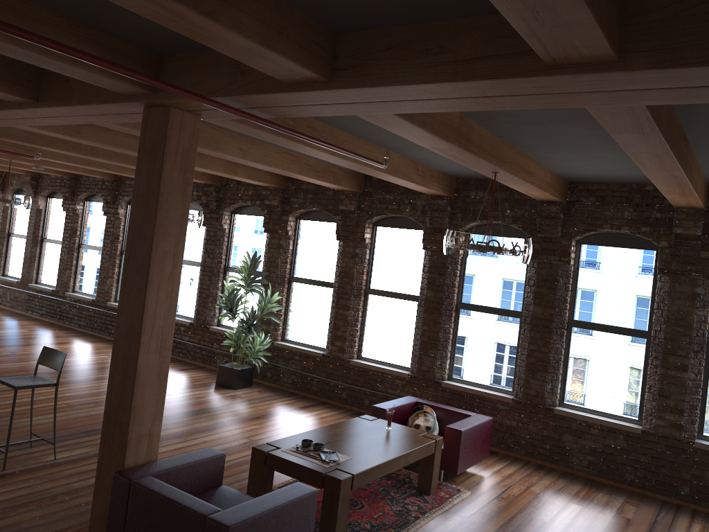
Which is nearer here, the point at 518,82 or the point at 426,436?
the point at 518,82

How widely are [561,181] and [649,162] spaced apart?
8.87 feet

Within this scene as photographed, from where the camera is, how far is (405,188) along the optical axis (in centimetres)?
863

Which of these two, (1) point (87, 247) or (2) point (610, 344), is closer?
(2) point (610, 344)

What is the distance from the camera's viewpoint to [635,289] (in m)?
7.09

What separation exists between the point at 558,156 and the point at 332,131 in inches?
86.9

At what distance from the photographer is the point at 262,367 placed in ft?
31.4

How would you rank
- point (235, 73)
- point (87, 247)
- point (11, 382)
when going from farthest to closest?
point (87, 247)
point (11, 382)
point (235, 73)

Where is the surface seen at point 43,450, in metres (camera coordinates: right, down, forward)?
(-2.97, 2.03, 5.86)

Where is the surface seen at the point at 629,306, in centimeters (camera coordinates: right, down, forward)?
(318, 80, 711)

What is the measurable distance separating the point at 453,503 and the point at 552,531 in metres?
0.89

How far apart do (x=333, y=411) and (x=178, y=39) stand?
608 cm

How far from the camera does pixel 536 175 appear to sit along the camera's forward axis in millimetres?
6348

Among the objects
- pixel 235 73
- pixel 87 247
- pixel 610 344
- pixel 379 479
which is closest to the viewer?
pixel 235 73

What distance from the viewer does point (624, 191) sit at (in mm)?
7021

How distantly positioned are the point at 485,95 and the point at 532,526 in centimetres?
415

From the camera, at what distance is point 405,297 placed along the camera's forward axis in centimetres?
869

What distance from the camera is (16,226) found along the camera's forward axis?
48.2ft

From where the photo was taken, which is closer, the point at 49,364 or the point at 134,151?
the point at 49,364

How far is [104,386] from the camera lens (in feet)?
27.8

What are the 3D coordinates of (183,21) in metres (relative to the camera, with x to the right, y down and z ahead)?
(-0.74, -0.94, 2.66)

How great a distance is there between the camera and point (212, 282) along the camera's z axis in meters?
10.6

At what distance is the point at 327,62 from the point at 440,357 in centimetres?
566
